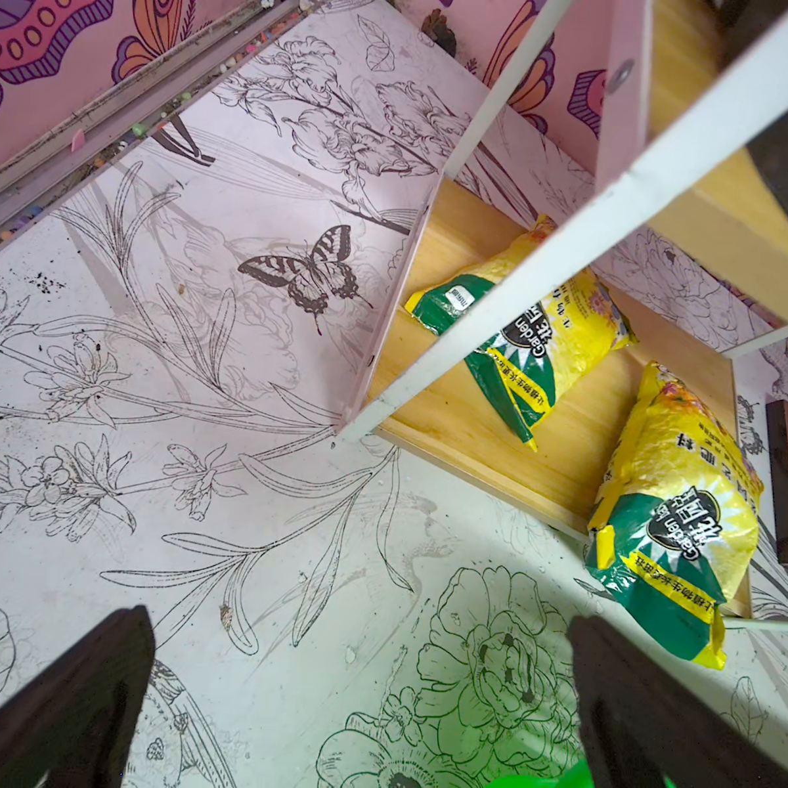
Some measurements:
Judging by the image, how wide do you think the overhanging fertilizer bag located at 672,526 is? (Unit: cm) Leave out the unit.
9.1
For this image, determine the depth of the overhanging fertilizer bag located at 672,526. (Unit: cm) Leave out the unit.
24.0
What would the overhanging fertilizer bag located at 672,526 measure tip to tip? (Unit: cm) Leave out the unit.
13.0
